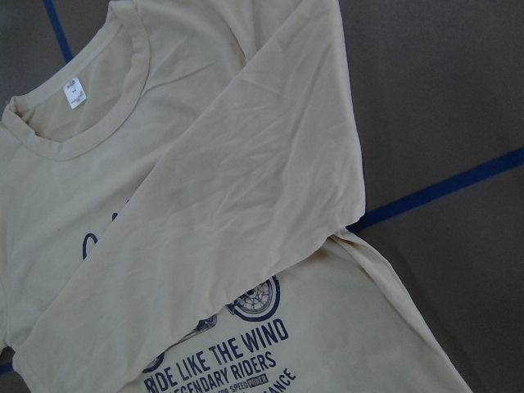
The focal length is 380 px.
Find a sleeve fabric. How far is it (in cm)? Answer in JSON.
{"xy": [248, 192], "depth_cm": 29.1}
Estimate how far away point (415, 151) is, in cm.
25.9
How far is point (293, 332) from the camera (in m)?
0.294
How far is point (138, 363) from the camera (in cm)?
34.0
